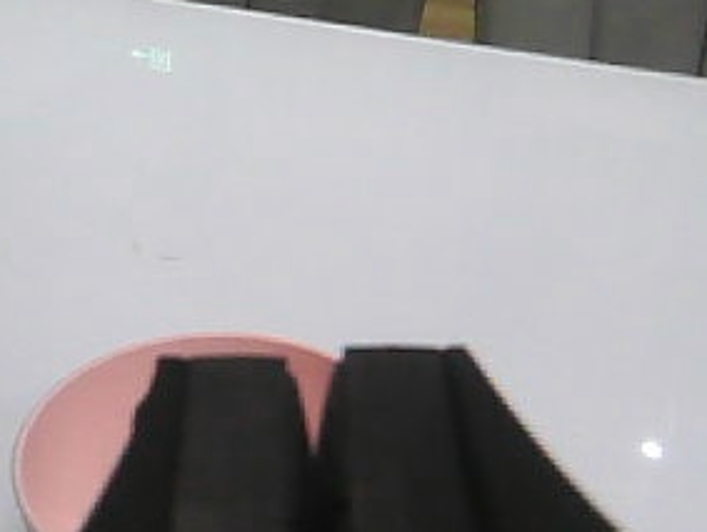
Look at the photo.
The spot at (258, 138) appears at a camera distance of 777 millimetres.
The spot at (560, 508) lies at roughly 91 millimetres from the camera.
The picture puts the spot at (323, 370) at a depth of 480 millimetres.
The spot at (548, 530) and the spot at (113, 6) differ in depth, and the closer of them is the spot at (548, 530).
